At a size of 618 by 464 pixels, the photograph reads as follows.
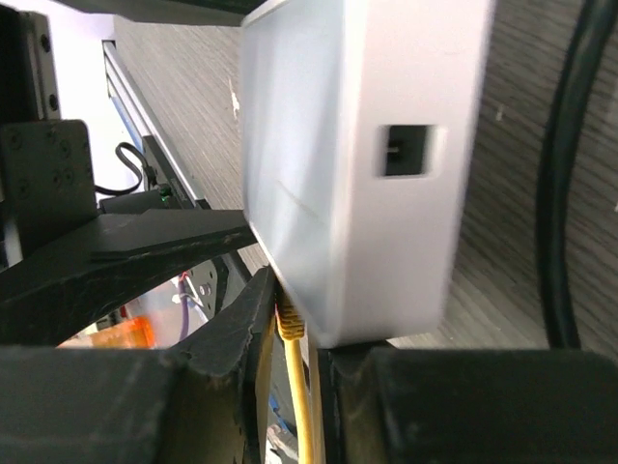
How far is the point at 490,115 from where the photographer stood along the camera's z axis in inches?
4.31

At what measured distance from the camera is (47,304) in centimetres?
10.7

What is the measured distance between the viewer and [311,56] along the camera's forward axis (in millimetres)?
80

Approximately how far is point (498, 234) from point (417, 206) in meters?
0.053

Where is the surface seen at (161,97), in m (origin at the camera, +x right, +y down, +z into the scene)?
(-0.131, -0.119, 0.366)

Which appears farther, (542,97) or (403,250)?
(542,97)

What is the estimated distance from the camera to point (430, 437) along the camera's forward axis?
0.098ft

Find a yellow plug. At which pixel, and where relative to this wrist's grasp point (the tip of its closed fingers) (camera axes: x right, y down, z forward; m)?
(288, 324), offset (0.000, 0.011, -0.022)

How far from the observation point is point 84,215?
15.8 cm

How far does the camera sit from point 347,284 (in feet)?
0.256

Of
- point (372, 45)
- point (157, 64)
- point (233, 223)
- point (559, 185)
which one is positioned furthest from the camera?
point (157, 64)

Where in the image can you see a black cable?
(555,175)

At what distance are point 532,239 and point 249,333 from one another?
0.075 m

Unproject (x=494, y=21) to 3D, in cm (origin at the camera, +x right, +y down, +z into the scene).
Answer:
(4.5, -5.1, 10.3)

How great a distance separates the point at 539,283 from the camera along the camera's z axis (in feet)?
0.323

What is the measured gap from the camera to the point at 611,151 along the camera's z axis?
8.8 cm

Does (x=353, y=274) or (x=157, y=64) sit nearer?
(x=353, y=274)

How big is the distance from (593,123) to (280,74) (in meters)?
0.070

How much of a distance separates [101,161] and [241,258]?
452mm
